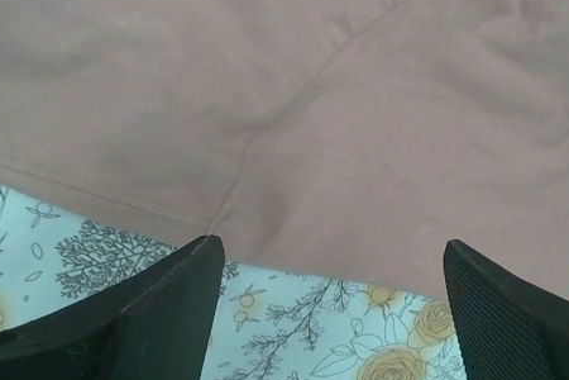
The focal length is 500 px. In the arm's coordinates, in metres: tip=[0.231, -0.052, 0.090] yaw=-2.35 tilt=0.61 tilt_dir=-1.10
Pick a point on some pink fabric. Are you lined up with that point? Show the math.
Pink fabric: at (339, 76)
Where the gripper would land, going straight down: (293, 177)
Offset right in the picture ≈ 0.021 m
Offset up in the picture ≈ 0.044 m
Picture right, in the arm's axes = (cos(yaw), sin(yaw)) = (cos(-2.35), sin(-2.35)) = (-0.703, -0.711)
Picture up, in the arm's axes = (-sin(yaw), cos(yaw)) = (0.711, -0.703)
Move = offset right × picture right + offset up × picture up = 0.021 × (-0.703, -0.711) + 0.044 × (0.711, -0.703) = (0.017, -0.046) m
New position = tip + move = (0.231, -0.052) + (0.017, -0.046) = (0.248, -0.098) m
Distance to move = √(0.017² + (-0.046)²) = 0.049 m
Lined up (within 0.02 m)? 0.049 ≥ 0.02, so no
